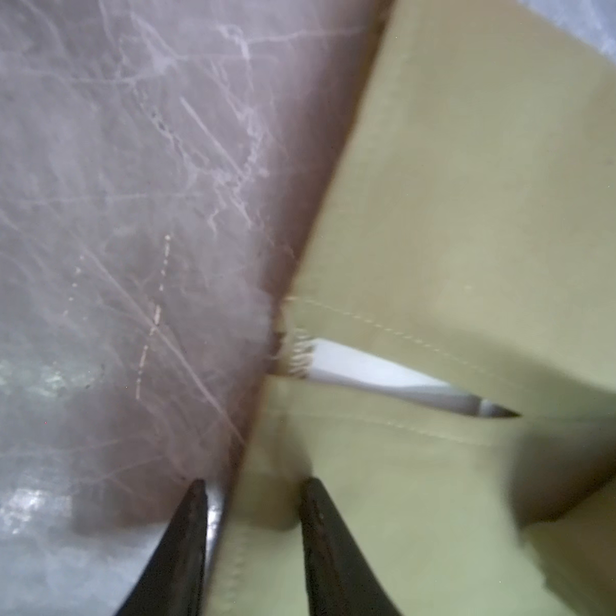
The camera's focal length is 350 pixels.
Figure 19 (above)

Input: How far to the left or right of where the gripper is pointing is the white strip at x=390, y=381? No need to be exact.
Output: 4 centimeters to the right
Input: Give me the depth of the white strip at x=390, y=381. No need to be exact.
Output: 10 centimeters
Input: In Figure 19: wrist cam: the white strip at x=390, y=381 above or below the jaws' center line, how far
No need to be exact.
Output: 2 centimeters up
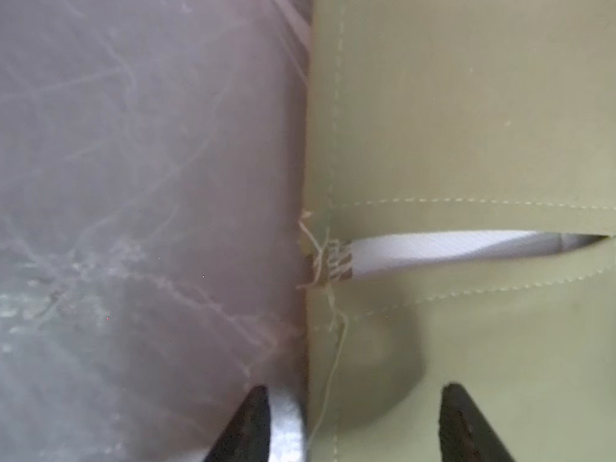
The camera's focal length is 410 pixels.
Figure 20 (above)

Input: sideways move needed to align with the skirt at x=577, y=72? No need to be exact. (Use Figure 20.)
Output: 6 centimeters to the right
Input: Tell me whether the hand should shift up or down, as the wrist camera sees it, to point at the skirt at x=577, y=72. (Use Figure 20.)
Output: Up
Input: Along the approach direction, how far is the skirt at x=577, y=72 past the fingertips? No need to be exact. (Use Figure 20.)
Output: 4 centimeters
